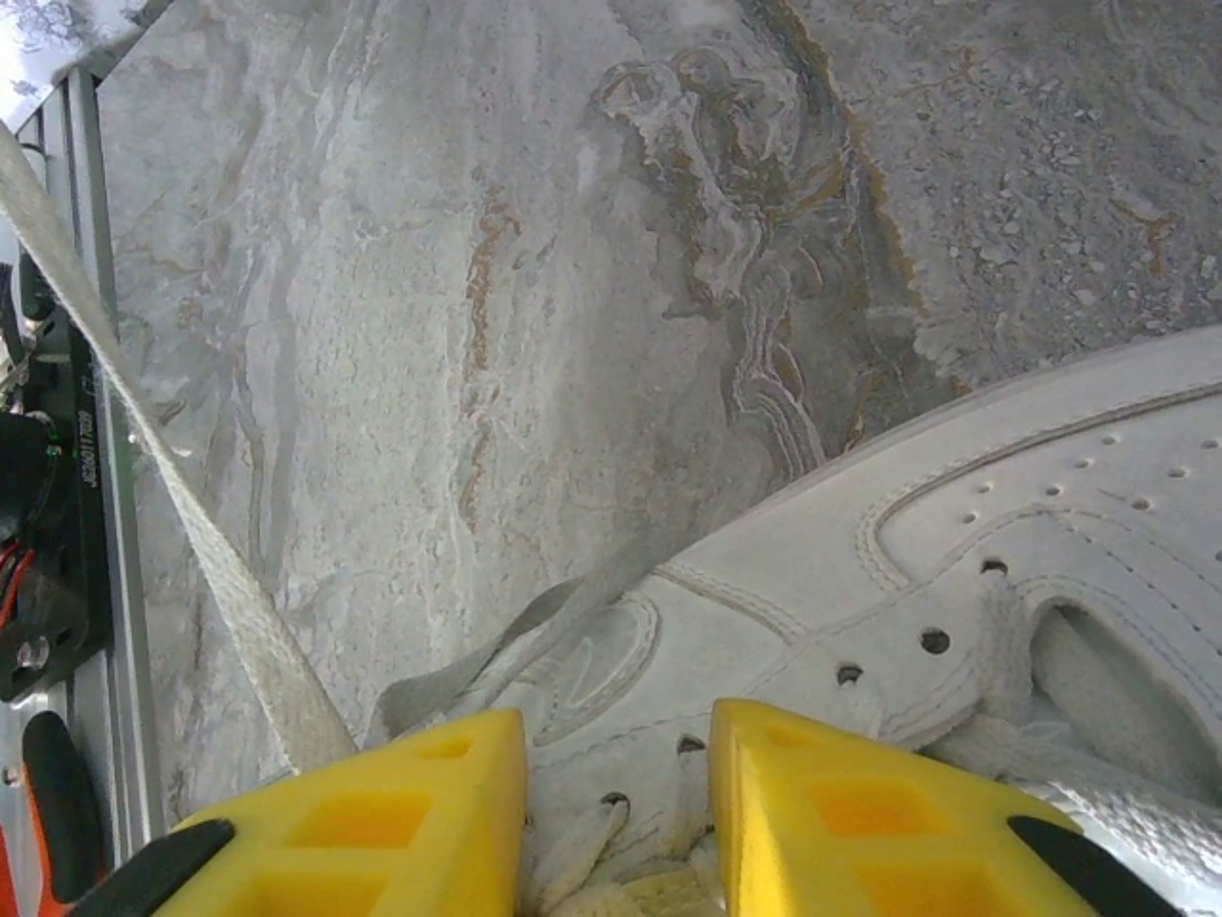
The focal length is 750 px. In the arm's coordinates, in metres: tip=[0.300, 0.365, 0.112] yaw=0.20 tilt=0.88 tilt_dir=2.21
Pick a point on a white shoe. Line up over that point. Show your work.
White shoe: pixel (1037, 520)
Where the gripper would land: (667, 738)
Error right in the image ~ 0.052 m
Error up in the image ~ 0.028 m
Image right, in the arm's axes = (cos(yaw), sin(yaw)) = (cos(0.20), sin(0.20)) = (0.980, 0.199)
Image up, in the arm's axes = (-sin(yaw), cos(yaw)) = (-0.199, 0.980)
Move = error right * image right + error up * image up = 0.052 * (0.980, 0.199) + 0.028 * (-0.199, 0.980) = (0.045, 0.038) m
New position = tip + move = (0.300, 0.365) + (0.045, 0.038) = (0.345, 0.403) m
Length of the move = sqrt(0.045**2 + 0.038**2) = 0.059 m
Lined up before moving (within 0.02 m)? 0.059 >= 0.02, so no
